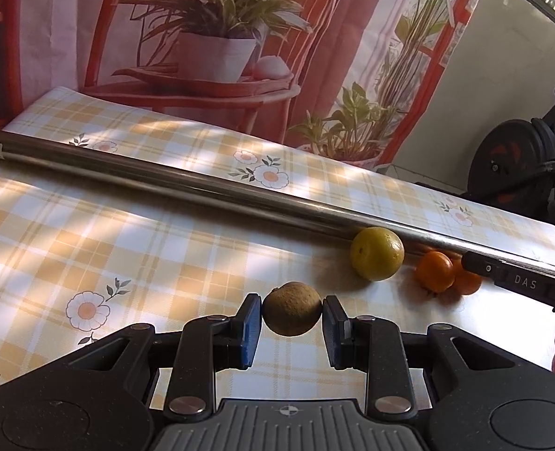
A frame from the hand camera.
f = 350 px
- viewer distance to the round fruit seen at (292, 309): 13.9 centimetres.
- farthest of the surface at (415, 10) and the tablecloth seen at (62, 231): The surface at (415, 10).
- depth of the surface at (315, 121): 79.9 centimetres.
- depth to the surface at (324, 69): 68.9 centimetres.
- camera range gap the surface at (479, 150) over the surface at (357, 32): 66.1 centimetres.
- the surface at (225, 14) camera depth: 47.7 centimetres.
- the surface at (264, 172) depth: 37.8 centimetres.
